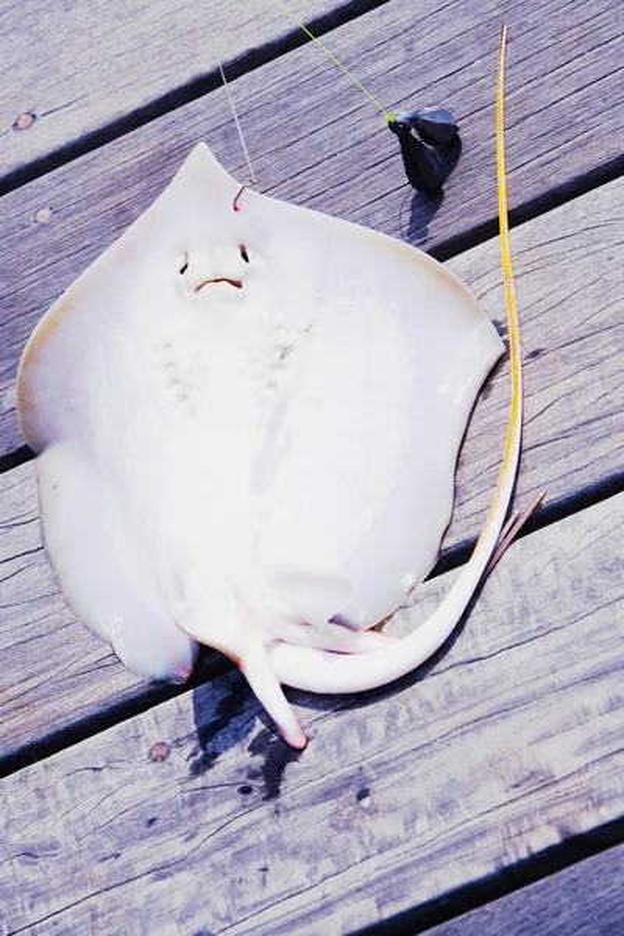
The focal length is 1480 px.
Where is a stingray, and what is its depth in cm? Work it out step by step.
Position in the image: (256, 439)
Edge pixels: (200, 144), (294, 743)
Span in the image = sqrt((294 - 200)^2 + (743 - 144)^2) = 606 px
Actual span: about 40.6 cm
Depth = focal length * actual span / span in the image = 1480 * 40.6 / 606 = 99.2 cm
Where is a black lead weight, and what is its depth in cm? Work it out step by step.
Position in the image: (428, 145)
Edge pixels: (421, 108), (436, 191)
Span in the image = sqrt((436 - 421)^2 + (191 - 108)^2) = 84 px
Actual span: about 6.0 cm
Depth = focal length * actual span / span in the image = 1480 * 6.0 / 84 = 105.7 cm
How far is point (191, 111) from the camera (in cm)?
118.6
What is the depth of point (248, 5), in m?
1.203
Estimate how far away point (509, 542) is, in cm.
98.0
